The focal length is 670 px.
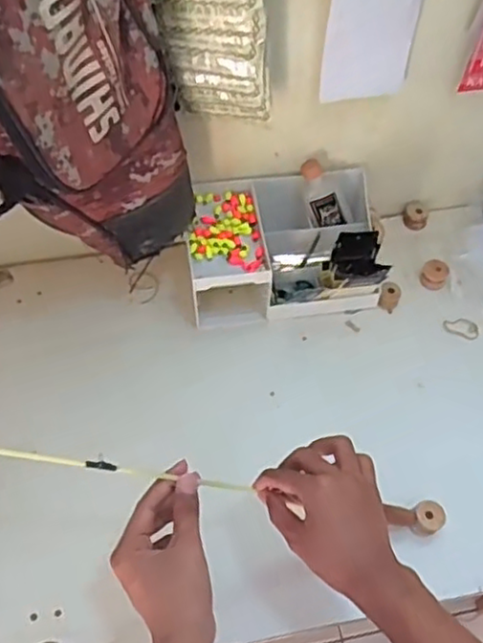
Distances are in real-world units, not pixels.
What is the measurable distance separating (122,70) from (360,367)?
428 mm

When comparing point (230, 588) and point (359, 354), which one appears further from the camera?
point (359, 354)

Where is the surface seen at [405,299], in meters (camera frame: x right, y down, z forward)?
(0.206, -0.028, 0.843)

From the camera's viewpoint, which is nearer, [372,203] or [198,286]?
[198,286]

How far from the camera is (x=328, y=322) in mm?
831

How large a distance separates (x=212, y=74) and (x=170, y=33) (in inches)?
2.18

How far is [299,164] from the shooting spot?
81.5 cm

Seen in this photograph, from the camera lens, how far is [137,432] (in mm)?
751

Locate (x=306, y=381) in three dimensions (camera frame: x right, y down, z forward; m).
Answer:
(0.077, 0.070, 0.789)

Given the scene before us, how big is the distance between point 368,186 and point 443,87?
0.164 m

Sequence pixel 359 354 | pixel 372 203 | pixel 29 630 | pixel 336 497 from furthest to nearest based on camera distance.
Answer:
pixel 372 203
pixel 359 354
pixel 29 630
pixel 336 497

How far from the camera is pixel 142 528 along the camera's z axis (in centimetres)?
51.1

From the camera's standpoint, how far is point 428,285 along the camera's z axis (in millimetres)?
855

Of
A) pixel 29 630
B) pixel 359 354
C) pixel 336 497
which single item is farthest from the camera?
pixel 359 354

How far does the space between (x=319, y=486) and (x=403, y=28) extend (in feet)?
1.479

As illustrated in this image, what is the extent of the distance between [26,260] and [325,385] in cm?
41.6

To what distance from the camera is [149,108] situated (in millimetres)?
587

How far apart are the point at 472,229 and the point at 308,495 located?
1.699ft

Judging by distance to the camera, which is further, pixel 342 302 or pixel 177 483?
pixel 342 302

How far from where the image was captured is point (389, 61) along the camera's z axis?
70.0 centimetres

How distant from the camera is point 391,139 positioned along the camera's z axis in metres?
0.836

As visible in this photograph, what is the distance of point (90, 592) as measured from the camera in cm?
66.1

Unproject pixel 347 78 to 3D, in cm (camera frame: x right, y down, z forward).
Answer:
(11.0, -25.0, 70.4)
